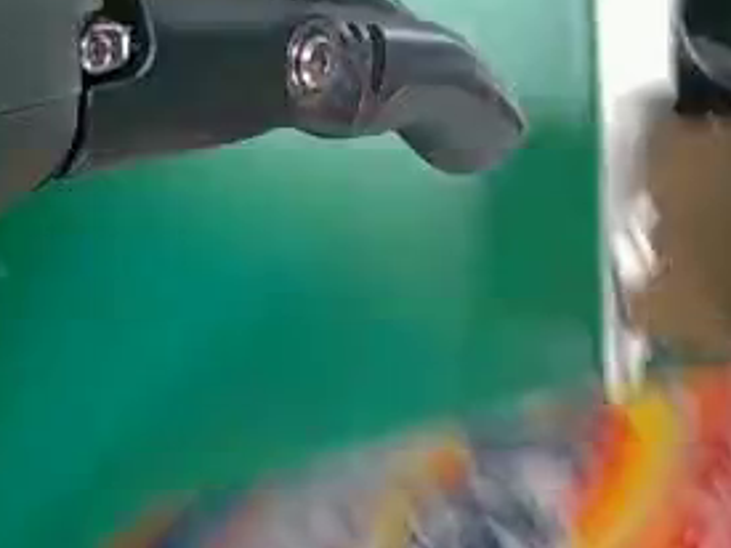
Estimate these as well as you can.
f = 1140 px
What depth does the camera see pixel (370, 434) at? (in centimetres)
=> 64.1
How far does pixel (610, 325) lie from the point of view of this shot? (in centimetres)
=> 106.6
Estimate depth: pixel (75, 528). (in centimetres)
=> 42.5
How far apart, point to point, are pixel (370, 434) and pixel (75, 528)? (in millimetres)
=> 245
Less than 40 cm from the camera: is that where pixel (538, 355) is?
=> No.
